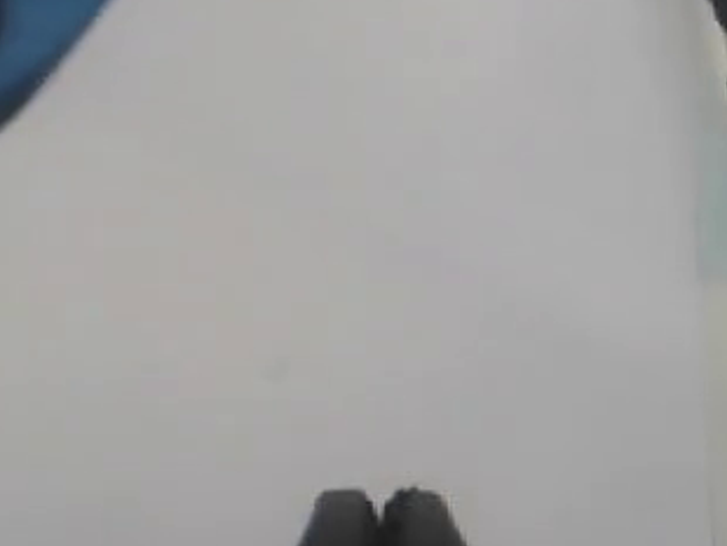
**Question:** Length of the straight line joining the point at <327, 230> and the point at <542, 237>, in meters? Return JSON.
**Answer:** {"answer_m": 0.038}

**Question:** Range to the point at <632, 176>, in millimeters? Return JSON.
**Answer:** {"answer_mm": 208}

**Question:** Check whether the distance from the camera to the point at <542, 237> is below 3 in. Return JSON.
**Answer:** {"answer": false}

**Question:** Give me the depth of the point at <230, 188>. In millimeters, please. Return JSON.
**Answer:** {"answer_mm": 199}

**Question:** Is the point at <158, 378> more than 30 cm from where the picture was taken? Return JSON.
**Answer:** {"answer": false}

